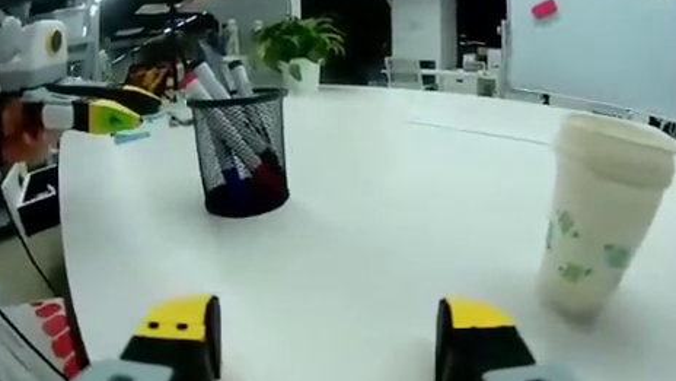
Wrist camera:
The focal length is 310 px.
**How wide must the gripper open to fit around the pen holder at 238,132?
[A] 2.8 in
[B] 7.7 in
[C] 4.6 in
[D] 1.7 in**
[A]

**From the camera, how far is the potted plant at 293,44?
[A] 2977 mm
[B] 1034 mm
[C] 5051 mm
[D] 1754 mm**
[B]

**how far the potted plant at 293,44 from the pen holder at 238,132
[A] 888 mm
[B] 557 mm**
[A]

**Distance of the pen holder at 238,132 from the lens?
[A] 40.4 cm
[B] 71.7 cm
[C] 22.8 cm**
[C]

